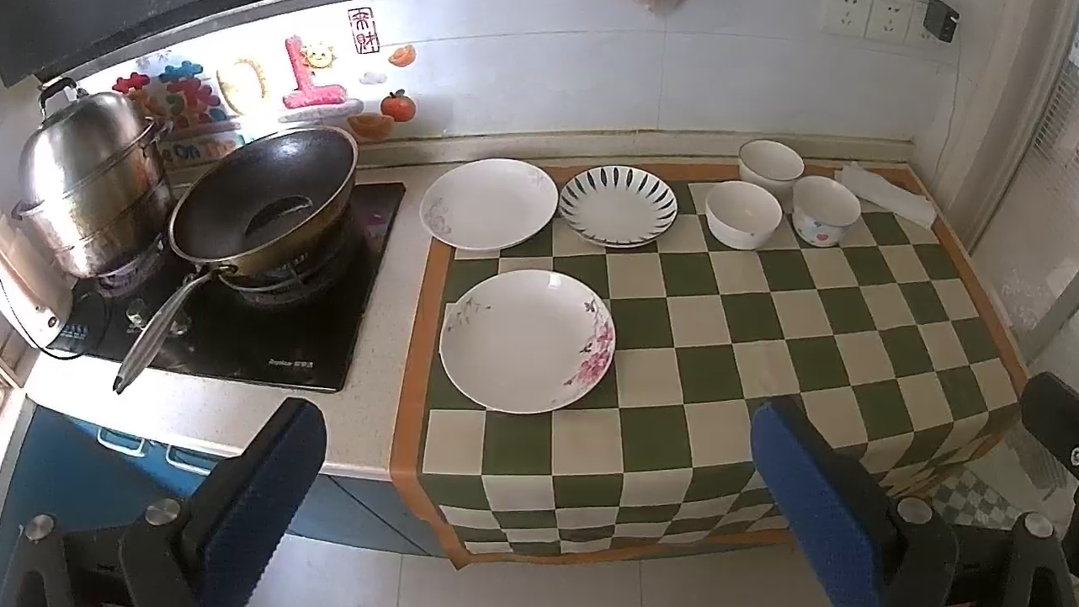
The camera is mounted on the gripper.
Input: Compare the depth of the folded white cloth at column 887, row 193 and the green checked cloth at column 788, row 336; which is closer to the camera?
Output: green checked cloth
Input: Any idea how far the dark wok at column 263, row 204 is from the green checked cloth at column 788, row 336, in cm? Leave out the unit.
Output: 79.3
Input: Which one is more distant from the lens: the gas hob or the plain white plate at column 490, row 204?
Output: plain white plate
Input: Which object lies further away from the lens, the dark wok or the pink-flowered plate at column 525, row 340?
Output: dark wok
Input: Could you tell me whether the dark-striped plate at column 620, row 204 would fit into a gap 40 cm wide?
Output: Yes
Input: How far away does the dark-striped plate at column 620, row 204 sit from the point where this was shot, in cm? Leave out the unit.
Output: 79.2
